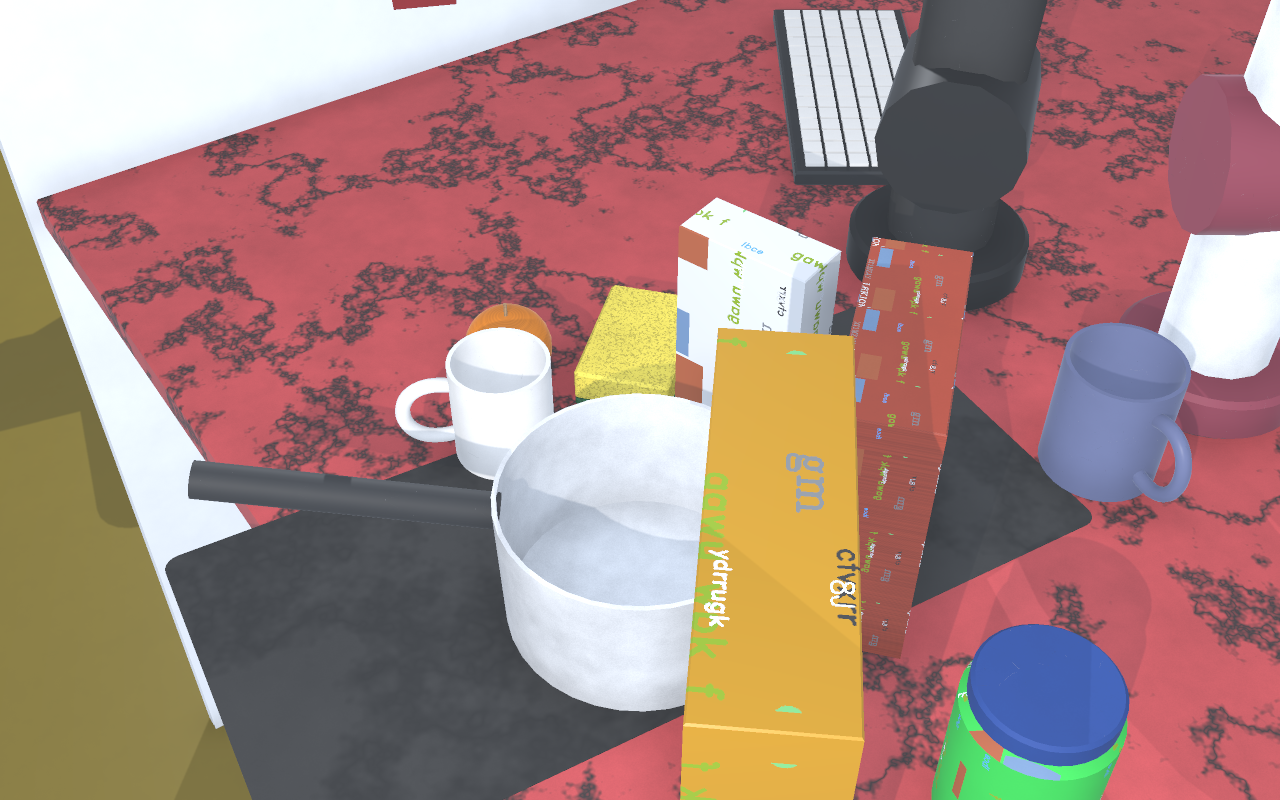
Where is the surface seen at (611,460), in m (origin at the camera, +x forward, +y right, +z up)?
(0.877, -0.018, -0.039)

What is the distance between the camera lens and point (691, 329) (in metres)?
0.86

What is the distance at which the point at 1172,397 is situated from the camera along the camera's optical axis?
2.795 ft

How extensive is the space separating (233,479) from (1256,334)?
26.22 inches

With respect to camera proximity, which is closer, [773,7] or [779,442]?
[779,442]

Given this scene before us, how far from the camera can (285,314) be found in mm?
1055

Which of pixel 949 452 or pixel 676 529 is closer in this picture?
pixel 676 529

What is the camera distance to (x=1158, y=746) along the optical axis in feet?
2.53

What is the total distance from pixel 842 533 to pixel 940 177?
546 millimetres

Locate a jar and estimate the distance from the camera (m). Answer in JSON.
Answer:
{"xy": [1034, 720], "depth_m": 0.646}

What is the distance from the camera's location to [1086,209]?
3.800 feet

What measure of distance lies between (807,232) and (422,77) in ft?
1.42

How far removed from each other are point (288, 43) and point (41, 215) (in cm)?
26.1

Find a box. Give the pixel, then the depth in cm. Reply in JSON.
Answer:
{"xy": [777, 577], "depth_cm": 48.7}

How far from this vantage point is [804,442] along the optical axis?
53.8cm

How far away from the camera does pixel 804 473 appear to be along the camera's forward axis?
525mm

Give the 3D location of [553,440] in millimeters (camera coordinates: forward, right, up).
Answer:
(842, -53, -25)

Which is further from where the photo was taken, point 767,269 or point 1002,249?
point 1002,249

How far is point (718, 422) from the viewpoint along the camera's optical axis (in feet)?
1.79
